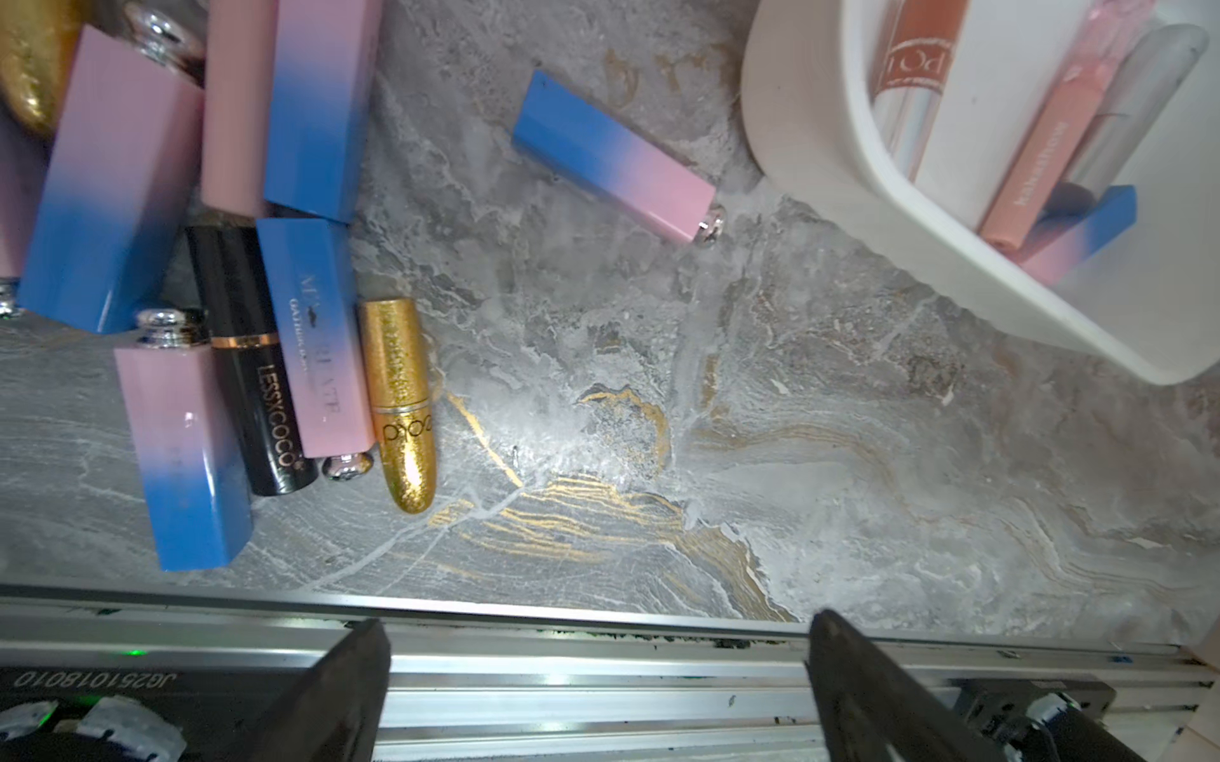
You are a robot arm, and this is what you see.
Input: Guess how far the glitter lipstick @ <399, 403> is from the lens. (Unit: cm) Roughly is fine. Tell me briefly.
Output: From the viewpoint of this photo, the glitter lipstick @ <399, 403> is 14 centimeters away.
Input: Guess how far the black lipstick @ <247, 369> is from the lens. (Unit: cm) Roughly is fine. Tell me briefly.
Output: From the viewpoint of this photo, the black lipstick @ <247, 369> is 13 centimeters away.
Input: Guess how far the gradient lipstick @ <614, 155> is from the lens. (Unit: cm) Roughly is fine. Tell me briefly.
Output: From the viewpoint of this photo, the gradient lipstick @ <614, 155> is 14 centimeters away.
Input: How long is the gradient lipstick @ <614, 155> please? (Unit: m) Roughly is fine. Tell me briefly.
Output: The maximum extent of the gradient lipstick @ <614, 155> is roughly 0.08 meters.
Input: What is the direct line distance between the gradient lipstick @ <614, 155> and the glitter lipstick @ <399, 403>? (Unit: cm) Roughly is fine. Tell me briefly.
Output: Measured point to point, the gradient lipstick @ <614, 155> and the glitter lipstick @ <399, 403> are 10 centimeters apart.
